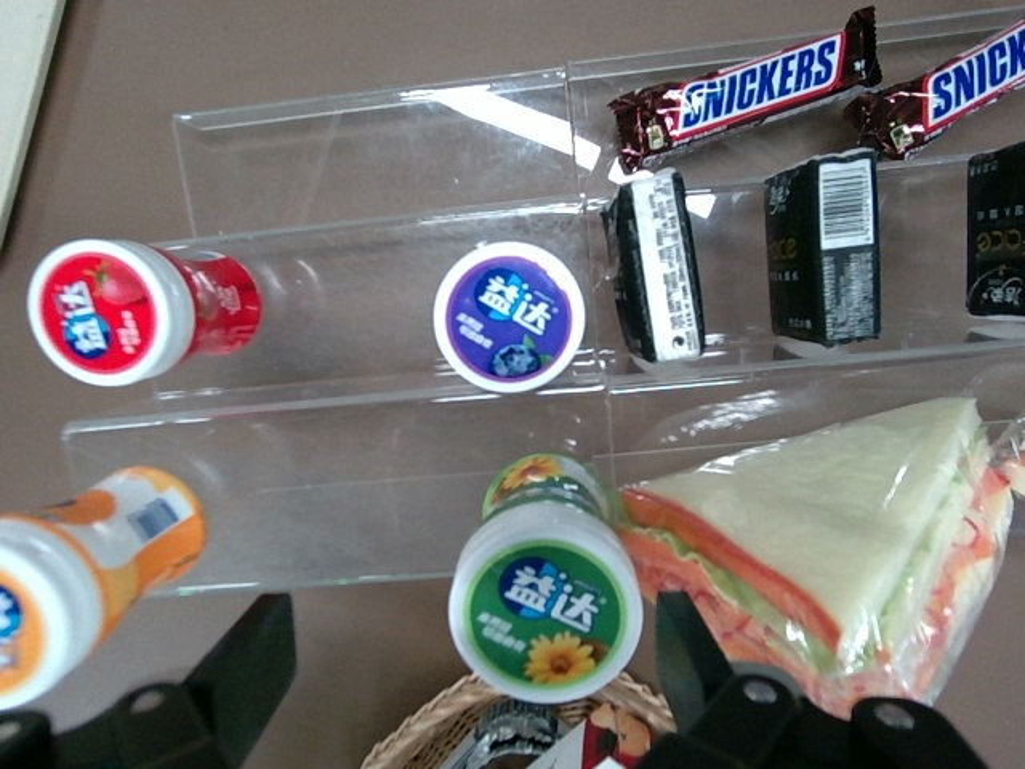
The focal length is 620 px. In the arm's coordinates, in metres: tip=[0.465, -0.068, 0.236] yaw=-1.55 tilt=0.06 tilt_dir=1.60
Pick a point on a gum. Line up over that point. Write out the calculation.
Gum: pixel (545, 599)
Spot straight below the gripper: (488, 570)
Gap right in the image ≈ 0.015 m
Gap up in the image ≈ -0.008 m
Image right, in the arm's axes = (cos(yaw), sin(yaw)) = (cos(-1.55), sin(-1.55)) = (0.021, -1.000)
Image up, in the arm's axes = (-sin(yaw), cos(yaw)) = (1.000, 0.021)
Move = gap right · image right + gap up · image up = 0.015 · (0.021, -1.000) + (-0.008) · (1.000, 0.021) = (-0.008, -0.015) m
Target = tip + move = (0.465, -0.068) + (-0.008, -0.015) = (0.457, -0.083) m
Length of the move = √((-0.008)² + (-0.015)²) = 0.017 m
Lined up already (within 0.02 m)? 0.017 < 0.02, so yes
